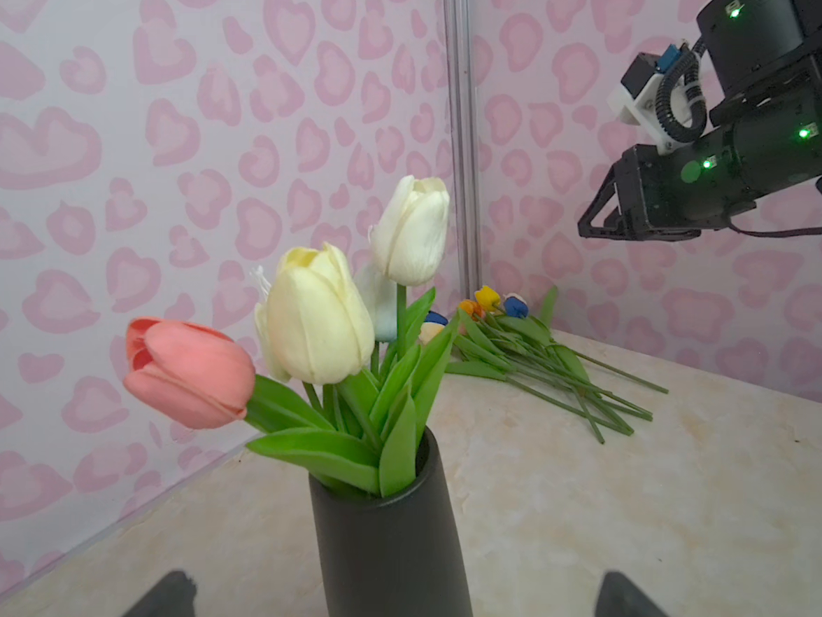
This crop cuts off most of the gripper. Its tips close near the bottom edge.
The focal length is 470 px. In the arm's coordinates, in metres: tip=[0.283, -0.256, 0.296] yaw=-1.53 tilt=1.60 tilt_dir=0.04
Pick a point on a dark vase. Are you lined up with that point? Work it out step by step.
Dark vase: pixel (390, 555)
Spot straight below the gripper: below the image
Gap right in the image ≈ -0.011 m
Gap up in the image ≈ 0.104 m
Image right, in the arm's axes = (cos(yaw), sin(yaw)) = (cos(-1.53), sin(-1.53)) = (0.041, -0.999)
Image up, in the arm's axes = (-sin(yaw), cos(yaw)) = (0.999, 0.041)
Move = gap right × image right + gap up × image up = -0.011 × (0.041, -0.999) + 0.104 × (0.999, 0.041) = (0.103, 0.015) m
Target = tip + move = (0.283, -0.256) + (0.103, 0.015) = (0.386, -0.241) m
Distance to move = √(0.103² + 0.015²) = 0.104 m
Lined up (within 0.02 m)? 0.104 ≥ 0.02, so no
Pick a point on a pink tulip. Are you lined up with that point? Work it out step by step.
Pink tulip: pixel (190, 377)
Spot straight below the gripper: below the image
Gap right in the image ≈ -0.063 m
Gap up in the image ≈ 0.072 m
Image right, in the arm's axes = (cos(yaw), sin(yaw)) = (cos(-1.53), sin(-1.53)) = (0.041, -0.999)
Image up, in the arm's axes = (-sin(yaw), cos(yaw)) = (0.999, 0.041)
Move = gap right × image right + gap up × image up = -0.063 × (0.041, -0.999) + 0.072 × (0.999, 0.041) = (0.069, 0.066) m
Target = tip + move = (0.283, -0.256) + (0.069, 0.066) = (0.352, -0.190) m
Distance to move = √(0.069² + 0.066²) = 0.095 m
Lined up (within 0.02 m)? 0.095 ≥ 0.02, so no
